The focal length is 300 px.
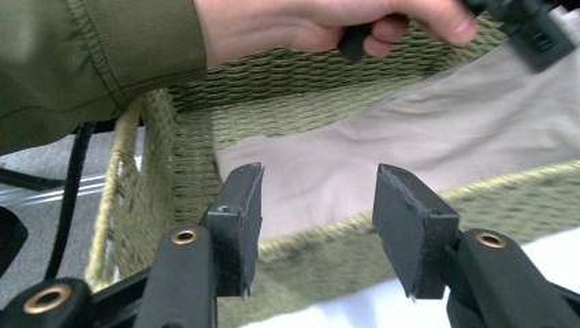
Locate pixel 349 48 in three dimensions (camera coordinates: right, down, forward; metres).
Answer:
(0.046, -0.089, 0.229)

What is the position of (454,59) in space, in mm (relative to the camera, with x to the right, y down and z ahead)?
(216, -137, 387)

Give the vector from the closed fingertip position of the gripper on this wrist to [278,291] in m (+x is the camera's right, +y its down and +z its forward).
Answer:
(-0.016, 0.073, 0.072)

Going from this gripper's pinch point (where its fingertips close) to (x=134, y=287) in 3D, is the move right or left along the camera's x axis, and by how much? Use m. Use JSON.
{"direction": "left", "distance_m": 0.043}

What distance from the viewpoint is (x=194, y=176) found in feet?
1.006

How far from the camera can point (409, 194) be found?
0.080 m

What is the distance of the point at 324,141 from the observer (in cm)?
32.0

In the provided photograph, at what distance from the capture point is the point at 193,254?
6.2cm

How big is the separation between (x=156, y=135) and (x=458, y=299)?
0.880 feet

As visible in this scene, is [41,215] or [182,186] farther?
[41,215]

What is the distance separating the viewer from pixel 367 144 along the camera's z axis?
0.312 m

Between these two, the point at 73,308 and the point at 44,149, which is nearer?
the point at 73,308

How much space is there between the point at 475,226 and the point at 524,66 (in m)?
0.120

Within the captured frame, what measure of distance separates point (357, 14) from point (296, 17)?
40 mm

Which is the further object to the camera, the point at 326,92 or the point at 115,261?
the point at 326,92

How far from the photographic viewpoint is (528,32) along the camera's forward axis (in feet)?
0.626

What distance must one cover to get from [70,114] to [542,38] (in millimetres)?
302

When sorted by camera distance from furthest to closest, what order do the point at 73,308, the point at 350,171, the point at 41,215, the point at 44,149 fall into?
the point at 44,149 > the point at 41,215 > the point at 350,171 > the point at 73,308

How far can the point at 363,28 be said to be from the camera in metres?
0.216

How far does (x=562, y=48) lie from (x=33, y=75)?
0.312m

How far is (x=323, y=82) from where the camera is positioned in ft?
1.288

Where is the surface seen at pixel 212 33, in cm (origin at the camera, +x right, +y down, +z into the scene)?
(-4.9, -8.4, 19.0)

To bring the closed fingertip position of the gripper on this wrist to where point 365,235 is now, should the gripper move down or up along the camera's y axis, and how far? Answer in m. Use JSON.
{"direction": "down", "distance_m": 0.030}

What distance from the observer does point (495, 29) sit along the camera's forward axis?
0.324 meters

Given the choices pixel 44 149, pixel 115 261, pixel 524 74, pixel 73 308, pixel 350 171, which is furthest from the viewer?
pixel 44 149

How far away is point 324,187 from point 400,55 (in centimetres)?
23.1

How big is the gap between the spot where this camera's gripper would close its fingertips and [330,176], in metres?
0.179
